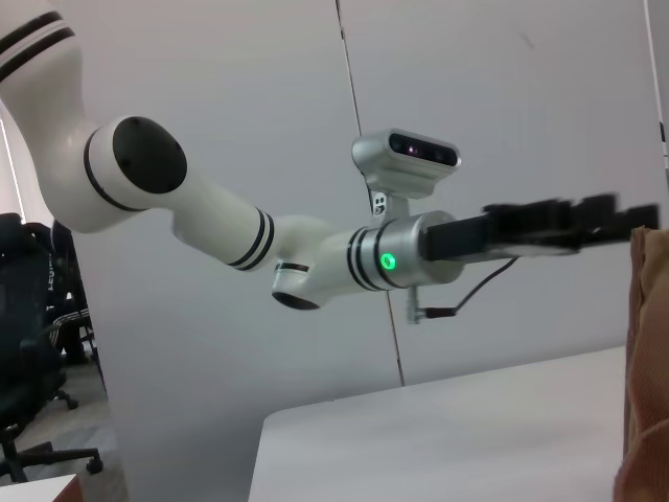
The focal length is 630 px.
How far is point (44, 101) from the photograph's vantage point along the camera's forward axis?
44.2 centimetres

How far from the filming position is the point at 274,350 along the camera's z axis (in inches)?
34.01

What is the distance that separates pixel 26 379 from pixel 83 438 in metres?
0.790

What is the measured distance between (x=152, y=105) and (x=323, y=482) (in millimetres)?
522

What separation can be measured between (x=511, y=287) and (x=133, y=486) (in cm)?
58.7

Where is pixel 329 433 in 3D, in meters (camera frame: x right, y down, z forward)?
(-0.014, 0.209, 0.734)

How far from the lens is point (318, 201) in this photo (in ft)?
2.798

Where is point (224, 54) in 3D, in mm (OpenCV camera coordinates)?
(-153, -258, 831)

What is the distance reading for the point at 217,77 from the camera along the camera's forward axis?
83.3 centimetres

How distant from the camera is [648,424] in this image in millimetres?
285

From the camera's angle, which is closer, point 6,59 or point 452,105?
point 6,59

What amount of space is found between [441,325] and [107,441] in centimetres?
263.6

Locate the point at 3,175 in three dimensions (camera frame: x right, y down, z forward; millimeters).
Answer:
(-2488, -570, 4707)

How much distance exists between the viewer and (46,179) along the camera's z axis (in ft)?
1.512

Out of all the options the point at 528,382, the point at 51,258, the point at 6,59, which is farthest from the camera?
the point at 51,258

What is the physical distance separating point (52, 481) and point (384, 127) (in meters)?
0.984

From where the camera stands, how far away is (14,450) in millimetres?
2695

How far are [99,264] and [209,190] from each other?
1.320 feet

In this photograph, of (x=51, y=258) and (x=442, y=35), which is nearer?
(x=442, y=35)

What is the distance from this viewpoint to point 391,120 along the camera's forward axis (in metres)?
0.847

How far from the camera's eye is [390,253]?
484 mm

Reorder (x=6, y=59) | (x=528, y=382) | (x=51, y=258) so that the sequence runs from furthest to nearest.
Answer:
(x=51, y=258), (x=528, y=382), (x=6, y=59)
